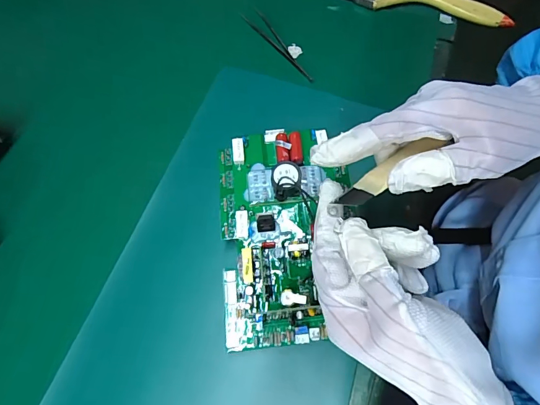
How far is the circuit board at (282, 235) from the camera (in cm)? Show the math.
Edge pixels: (281, 129), (291, 345)
Physical span ~ 17.7 cm
Apparent span = sqrt((291 - 281)**2 + (345 - 129)**2) = 216 px
Focal length ~ 380 px
Depth = focal length * physical span / apparent span = 380 * 17.7 / 216 = 31.1 cm
